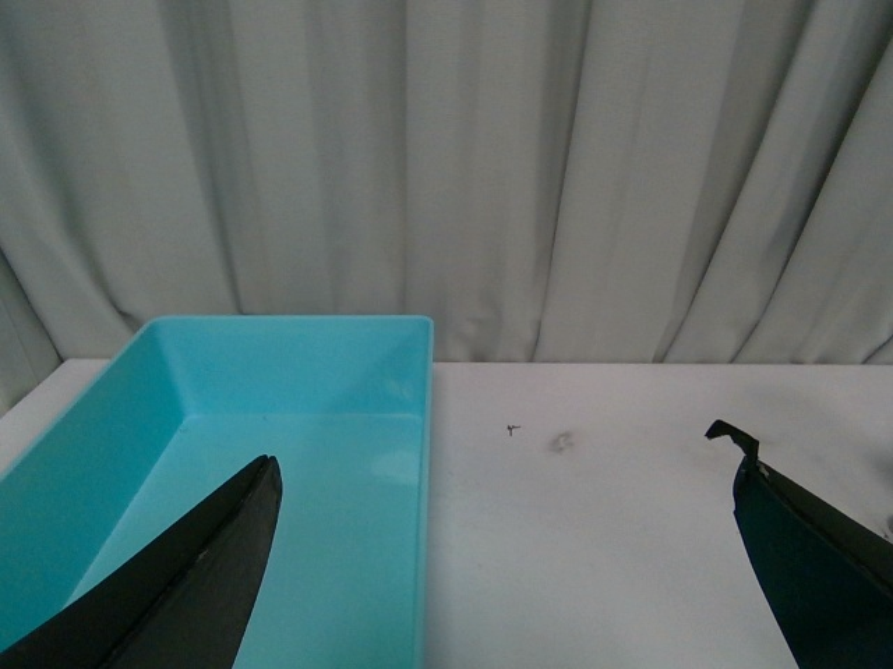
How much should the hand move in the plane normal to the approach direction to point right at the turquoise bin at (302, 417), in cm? 14.3 left and 25.1 down
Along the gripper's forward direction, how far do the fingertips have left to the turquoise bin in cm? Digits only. 33.9
